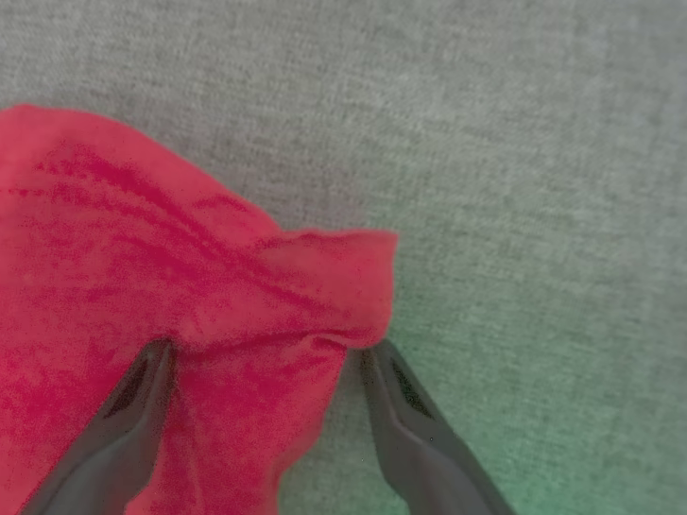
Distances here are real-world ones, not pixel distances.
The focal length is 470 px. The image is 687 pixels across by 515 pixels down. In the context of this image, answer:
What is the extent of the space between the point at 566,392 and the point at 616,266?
0.104ft

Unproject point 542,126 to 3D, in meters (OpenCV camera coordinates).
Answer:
(0.046, -0.031, 0.125)

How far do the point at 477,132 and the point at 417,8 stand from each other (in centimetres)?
3.4

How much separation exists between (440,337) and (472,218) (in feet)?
0.098

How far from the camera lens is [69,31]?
0.407ft

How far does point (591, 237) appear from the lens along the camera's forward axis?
0.122m

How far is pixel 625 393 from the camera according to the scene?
11.8 cm

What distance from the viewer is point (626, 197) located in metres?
0.123

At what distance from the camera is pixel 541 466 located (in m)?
0.117

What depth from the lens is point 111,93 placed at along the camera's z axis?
122 mm

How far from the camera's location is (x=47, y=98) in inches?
4.75

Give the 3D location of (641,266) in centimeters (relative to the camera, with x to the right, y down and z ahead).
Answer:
(6.8, 0.3, 12.1)

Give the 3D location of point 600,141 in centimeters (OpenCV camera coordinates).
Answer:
(5.9, -2.7, 12.4)

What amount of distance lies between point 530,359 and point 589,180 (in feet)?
0.146

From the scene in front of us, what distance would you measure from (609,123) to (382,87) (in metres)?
0.053

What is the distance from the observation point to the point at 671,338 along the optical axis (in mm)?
118

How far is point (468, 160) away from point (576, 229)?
1.18 inches

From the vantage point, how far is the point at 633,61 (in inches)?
4.96
